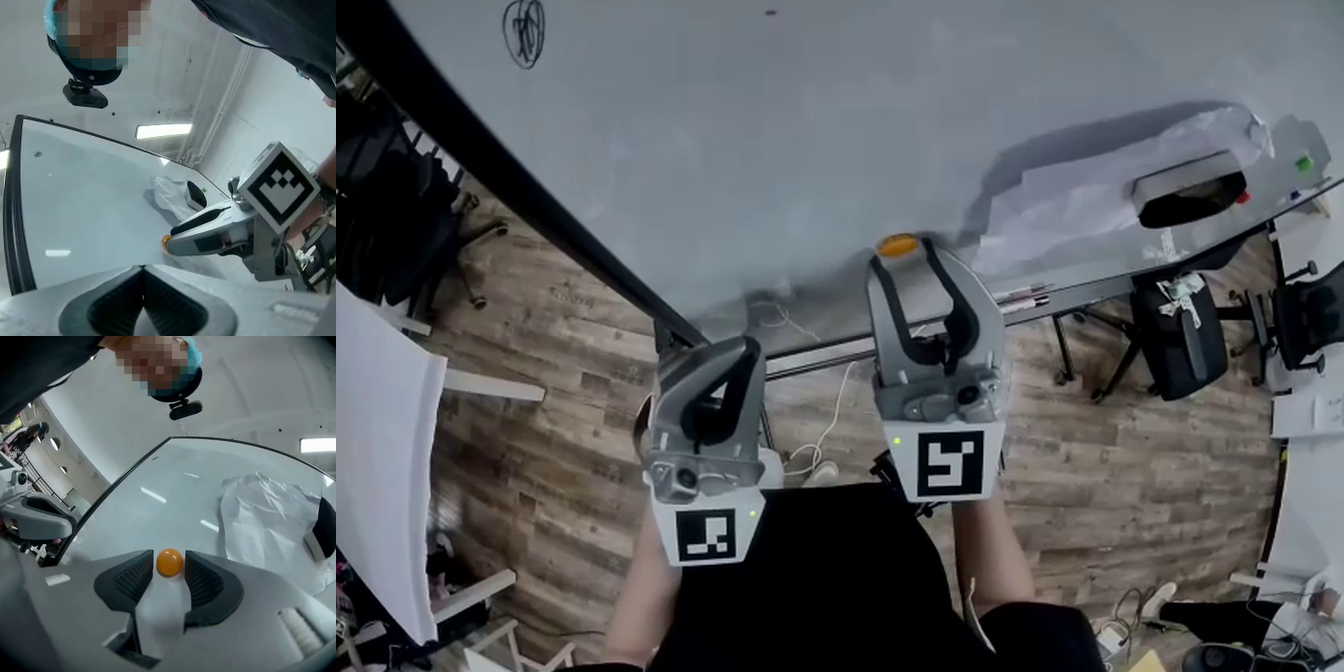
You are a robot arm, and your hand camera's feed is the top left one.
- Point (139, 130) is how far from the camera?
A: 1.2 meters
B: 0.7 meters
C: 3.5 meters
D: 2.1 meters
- D
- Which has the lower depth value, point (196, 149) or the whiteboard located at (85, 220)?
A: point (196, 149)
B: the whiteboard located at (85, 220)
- B
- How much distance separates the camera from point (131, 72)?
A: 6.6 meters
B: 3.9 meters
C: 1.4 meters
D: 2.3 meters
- D
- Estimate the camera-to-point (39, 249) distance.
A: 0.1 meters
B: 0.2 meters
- A
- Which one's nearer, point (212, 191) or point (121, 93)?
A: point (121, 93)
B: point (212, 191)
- B
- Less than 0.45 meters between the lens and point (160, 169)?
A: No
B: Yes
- A
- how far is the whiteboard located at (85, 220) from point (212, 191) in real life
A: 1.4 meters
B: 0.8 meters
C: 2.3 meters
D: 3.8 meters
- B
